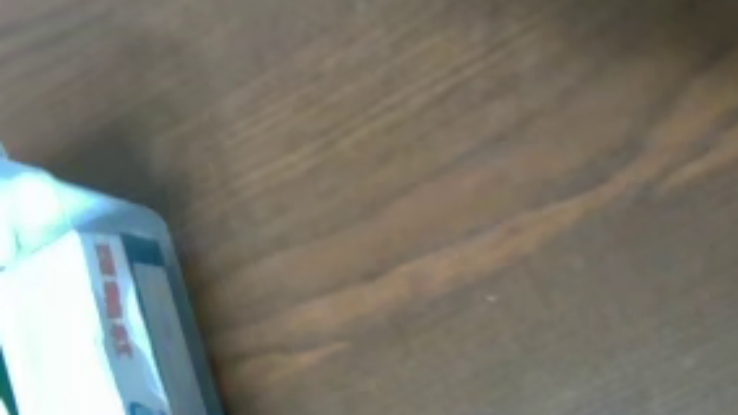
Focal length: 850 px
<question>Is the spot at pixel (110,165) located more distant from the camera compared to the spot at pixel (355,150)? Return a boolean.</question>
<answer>True</answer>
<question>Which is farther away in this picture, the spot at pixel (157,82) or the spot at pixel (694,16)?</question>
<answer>The spot at pixel (157,82)</answer>
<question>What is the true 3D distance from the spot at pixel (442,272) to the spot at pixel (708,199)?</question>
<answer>10.8cm</answer>
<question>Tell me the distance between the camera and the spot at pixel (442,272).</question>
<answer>33.8cm</answer>
